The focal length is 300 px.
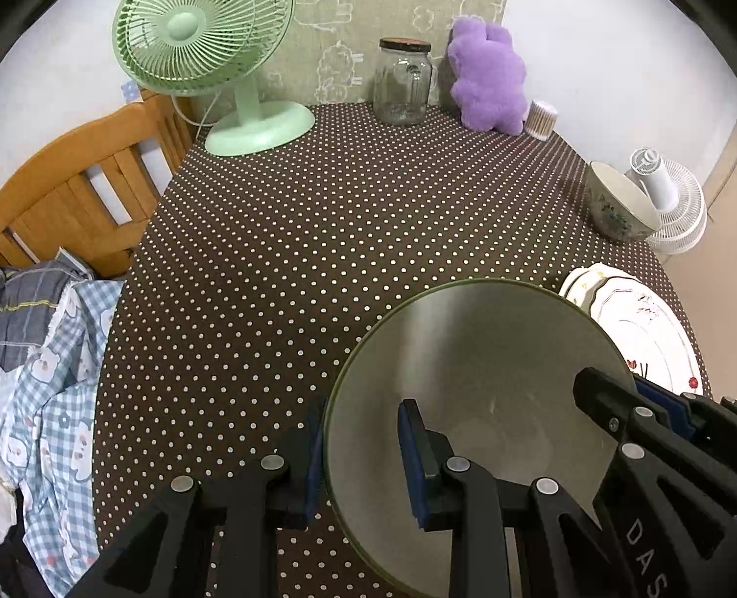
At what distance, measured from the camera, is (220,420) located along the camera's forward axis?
17.4 centimetres

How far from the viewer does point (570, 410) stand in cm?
10.9

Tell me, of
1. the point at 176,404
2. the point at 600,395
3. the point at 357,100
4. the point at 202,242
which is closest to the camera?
the point at 600,395

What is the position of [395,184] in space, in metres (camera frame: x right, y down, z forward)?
(0.030, -0.126, 0.313)

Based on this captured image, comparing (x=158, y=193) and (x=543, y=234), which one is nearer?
(x=543, y=234)

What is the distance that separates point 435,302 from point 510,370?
50mm

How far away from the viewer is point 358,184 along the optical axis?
1.018ft

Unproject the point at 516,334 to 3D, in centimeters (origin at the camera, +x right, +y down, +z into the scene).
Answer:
(6.7, 1.5, 12.3)

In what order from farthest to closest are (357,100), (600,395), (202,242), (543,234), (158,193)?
1. (158,193)
2. (357,100)
3. (543,234)
4. (202,242)
5. (600,395)

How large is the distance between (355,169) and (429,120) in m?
0.209

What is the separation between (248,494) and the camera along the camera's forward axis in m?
0.058

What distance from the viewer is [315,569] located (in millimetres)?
124

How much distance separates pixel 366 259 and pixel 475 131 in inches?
13.55

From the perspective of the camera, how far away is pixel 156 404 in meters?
0.174

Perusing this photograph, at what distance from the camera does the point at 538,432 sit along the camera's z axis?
0.118 meters

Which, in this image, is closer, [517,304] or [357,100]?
[517,304]

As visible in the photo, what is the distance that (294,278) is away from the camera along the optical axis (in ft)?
0.782

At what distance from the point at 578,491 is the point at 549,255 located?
0.799 feet

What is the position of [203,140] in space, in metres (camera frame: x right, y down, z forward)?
(-0.268, -0.270, 0.394)

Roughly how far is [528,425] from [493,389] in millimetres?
27

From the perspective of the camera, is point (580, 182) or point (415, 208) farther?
point (580, 182)

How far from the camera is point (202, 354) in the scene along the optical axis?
19.9 centimetres

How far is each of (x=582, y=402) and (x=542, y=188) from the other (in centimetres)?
34.4
